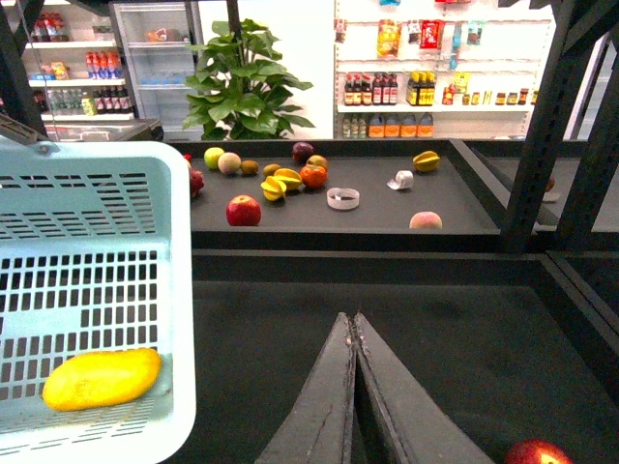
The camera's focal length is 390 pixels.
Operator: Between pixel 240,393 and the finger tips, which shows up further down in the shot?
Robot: pixel 240,393
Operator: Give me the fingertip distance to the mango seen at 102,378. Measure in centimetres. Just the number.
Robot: 41.8
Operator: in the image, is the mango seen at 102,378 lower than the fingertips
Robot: yes
